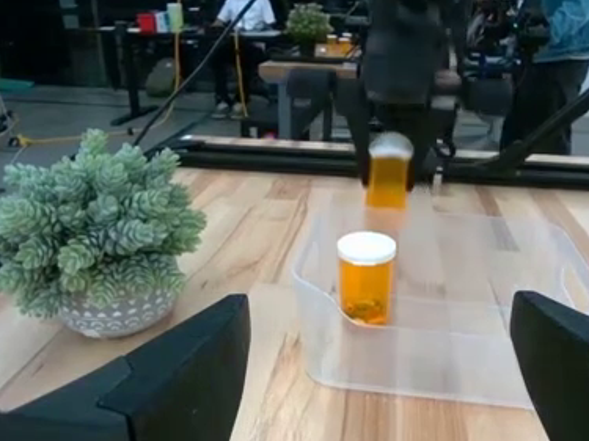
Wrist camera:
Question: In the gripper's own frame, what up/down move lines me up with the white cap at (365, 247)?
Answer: Down: 0.093 metres.

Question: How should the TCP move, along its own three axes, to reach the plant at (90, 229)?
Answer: Left: 0.178 metres, down: 0.061 metres, forward: 0.220 metres.

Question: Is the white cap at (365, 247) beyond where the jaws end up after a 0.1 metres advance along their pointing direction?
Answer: Yes.

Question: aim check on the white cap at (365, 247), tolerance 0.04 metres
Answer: No.

